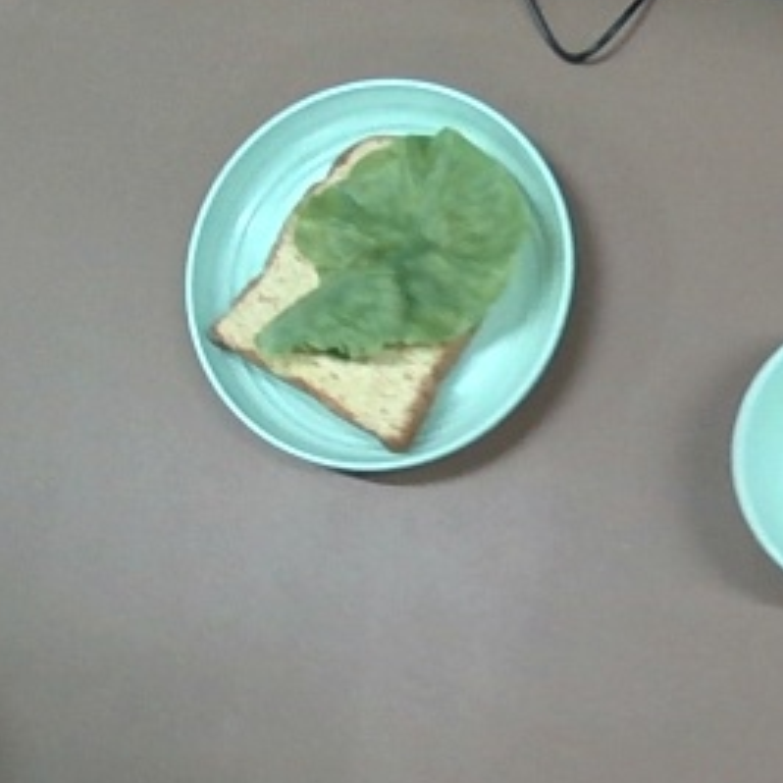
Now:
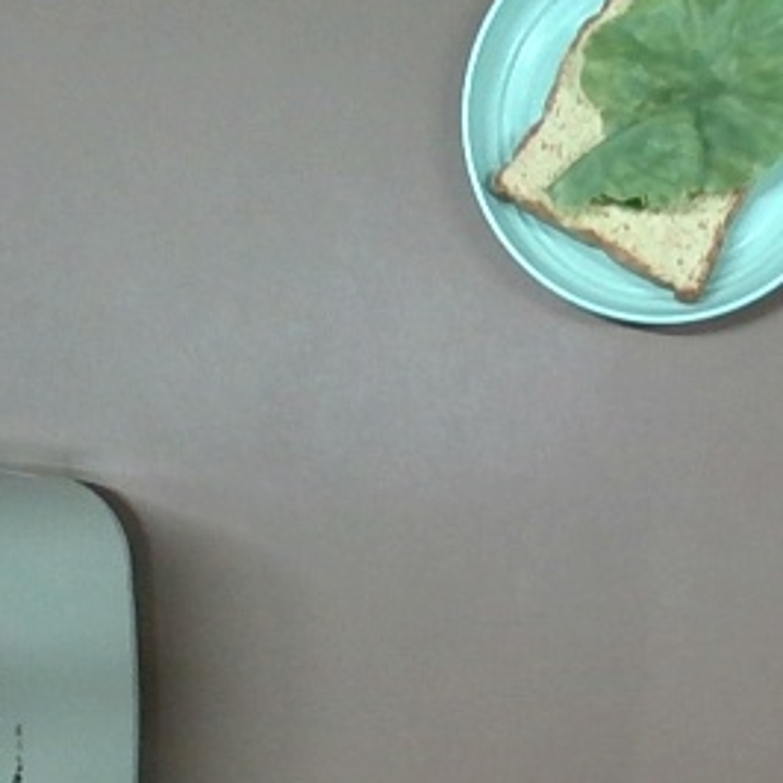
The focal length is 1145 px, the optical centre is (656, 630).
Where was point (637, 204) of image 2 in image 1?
[339, 354]
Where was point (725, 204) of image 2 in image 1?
[431, 357]
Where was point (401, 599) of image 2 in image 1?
[104, 739]
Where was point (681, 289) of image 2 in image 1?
[385, 437]
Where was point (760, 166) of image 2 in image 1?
[465, 321]
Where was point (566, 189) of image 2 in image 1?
[271, 338]
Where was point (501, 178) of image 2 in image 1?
[218, 327]
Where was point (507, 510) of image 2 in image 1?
[215, 653]
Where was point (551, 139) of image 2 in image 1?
[269, 293]
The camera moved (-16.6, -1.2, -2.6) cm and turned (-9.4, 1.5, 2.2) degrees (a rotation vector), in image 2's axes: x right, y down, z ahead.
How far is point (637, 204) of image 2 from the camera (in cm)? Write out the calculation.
In image 1: (339, 354)
Lens distortion: small
Corrected for the turn = (339, 354) rotated by (9.4, -1.5, -2.2) degrees = (273, 156)
Parallax in x = 273 - 637 = -364 px
Pixels from centre = 273 - 656 = -383 px
Depth = (focal length * move right - pixels from centre * move ahead) / parallax = (1145 * (-16.6) - (-383) * (-2.6)) / (-364) = (-19007 - 995.8) / (-364) = -20002.8 / (-364) = 55.0 cm
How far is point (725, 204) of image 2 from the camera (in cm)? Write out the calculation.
In image 1: (431, 357)
Lens distortion: small
Corrected for the turn = (431, 357) rotated by (9.4, -1.5, -2.2) degrees = (372, 156)
Parallax in x = 372 - 725 = -353 px
Pixels from centre = 372 - 656 = -284 px
Depth = (focal length * move right - pixels from centre * move ahead) / parallax = (1145 * (-16.6) - (-284) * (-2.6)) / (-353) = (-19007 - 738.4) / (-353) = -19745.4 / (-353) = 55.9 cm
